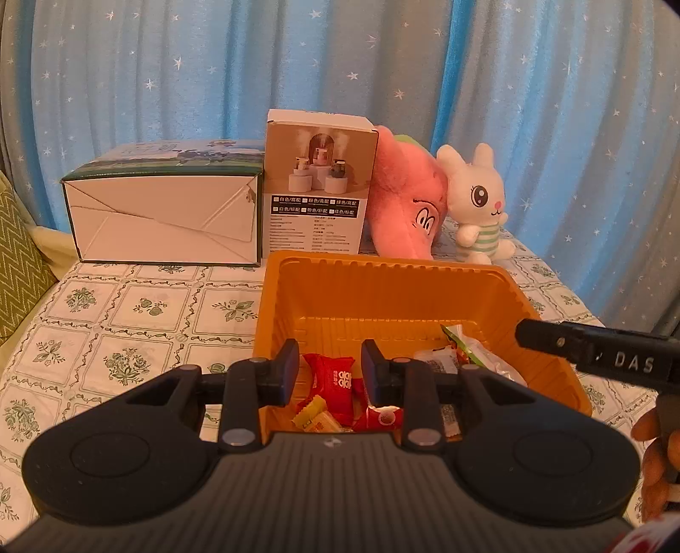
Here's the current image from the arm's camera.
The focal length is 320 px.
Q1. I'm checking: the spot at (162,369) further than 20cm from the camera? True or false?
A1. true

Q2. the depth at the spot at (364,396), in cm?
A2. The camera sees the spot at (364,396) at a depth of 23.9cm.

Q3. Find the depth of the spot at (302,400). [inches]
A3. The spot at (302,400) sits 9.5in from the camera.

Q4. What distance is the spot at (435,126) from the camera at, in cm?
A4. The z-distance from the camera to the spot at (435,126) is 55.6cm.

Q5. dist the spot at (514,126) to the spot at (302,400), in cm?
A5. The straight-line distance between the spot at (514,126) and the spot at (302,400) is 63.5cm.

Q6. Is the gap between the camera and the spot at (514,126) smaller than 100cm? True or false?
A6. true

